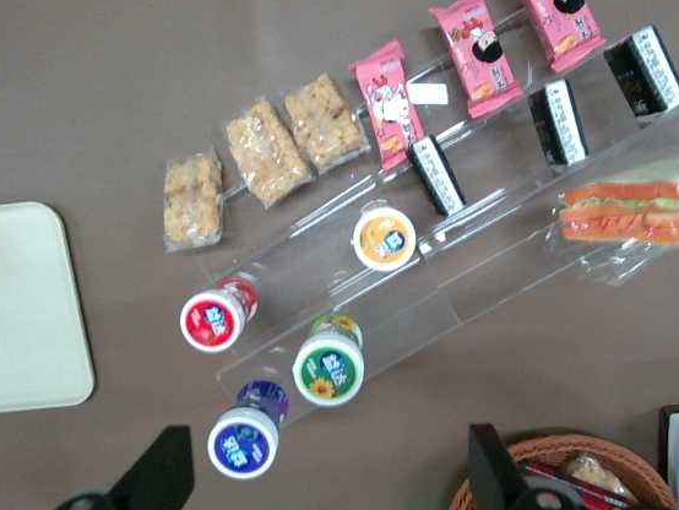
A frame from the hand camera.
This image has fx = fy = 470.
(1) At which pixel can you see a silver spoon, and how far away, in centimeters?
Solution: No silver spoon in view
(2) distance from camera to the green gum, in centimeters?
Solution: 36.7 cm
